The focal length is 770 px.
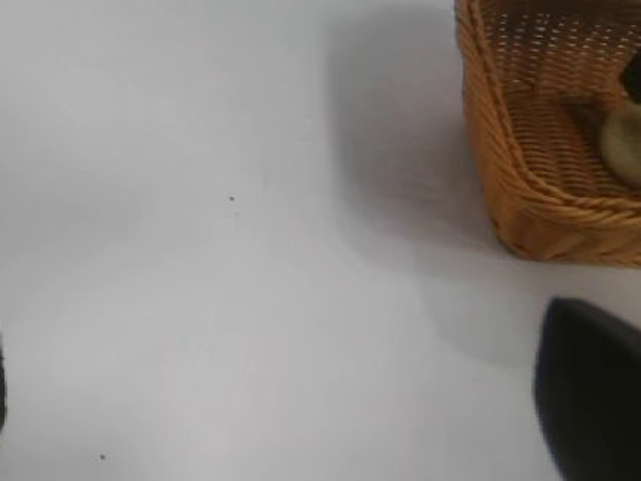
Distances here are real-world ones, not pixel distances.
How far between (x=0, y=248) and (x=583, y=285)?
33.9 centimetres

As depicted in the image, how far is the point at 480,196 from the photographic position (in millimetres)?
499

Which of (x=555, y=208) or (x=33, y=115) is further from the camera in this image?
(x=33, y=115)

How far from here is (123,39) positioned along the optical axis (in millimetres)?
534

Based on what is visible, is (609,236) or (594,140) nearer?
(609,236)

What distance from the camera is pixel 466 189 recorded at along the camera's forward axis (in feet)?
1.644

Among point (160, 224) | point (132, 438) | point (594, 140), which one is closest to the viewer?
point (132, 438)

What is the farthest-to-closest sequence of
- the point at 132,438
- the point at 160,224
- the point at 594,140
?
1. the point at 594,140
2. the point at 160,224
3. the point at 132,438

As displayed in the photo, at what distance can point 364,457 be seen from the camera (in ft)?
1.265

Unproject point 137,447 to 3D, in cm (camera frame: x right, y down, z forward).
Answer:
(-8.8, 9.9, 37.0)

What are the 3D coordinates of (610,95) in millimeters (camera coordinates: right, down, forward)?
(203, -102, 548)

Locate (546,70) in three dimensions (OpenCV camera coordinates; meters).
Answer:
(0.157, -0.118, 0.538)

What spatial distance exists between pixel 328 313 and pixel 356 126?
0.149m

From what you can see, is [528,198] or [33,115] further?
[33,115]

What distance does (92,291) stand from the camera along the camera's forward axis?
1.357 ft

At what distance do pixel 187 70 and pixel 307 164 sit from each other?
0.114 m

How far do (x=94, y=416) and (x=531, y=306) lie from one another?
25.0cm

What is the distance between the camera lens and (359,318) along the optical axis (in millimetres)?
431

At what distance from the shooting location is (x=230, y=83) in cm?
52.5

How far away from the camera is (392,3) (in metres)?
0.605

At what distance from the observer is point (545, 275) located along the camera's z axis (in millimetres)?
470

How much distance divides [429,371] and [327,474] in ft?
0.265

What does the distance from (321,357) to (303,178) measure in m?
0.124
